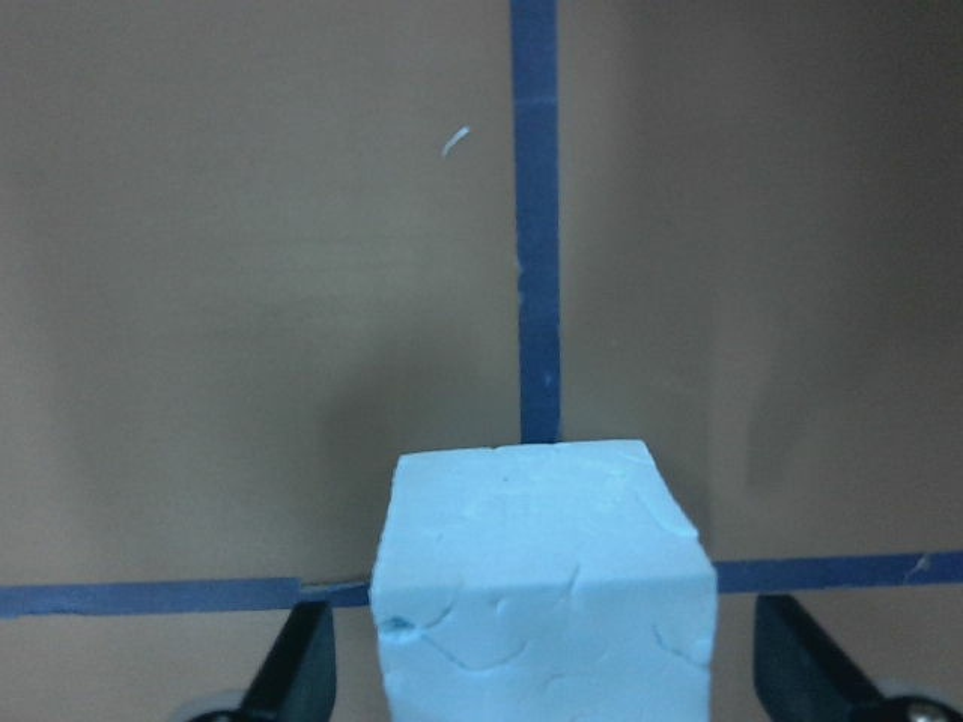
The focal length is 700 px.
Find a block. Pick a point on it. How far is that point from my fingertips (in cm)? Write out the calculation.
Where the fingertips would meet: at (539, 614), depth ≈ 16.0 cm
Block: at (543, 585), depth ≈ 11.8 cm
Forward = object depth − fingertip depth = 11.8 − 16.0 = -4.2 cm
Right of the fingertips ≈ -0.3 cm
Down from the fingertips ≈ -2.0 cm
Total distance = √(forward² + right² + down²) = √((-4.2)² + (-0.3)² + (-2.0)²) = 4.7 cm
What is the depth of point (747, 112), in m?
0.154
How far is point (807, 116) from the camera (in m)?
0.154
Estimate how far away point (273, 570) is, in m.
0.185
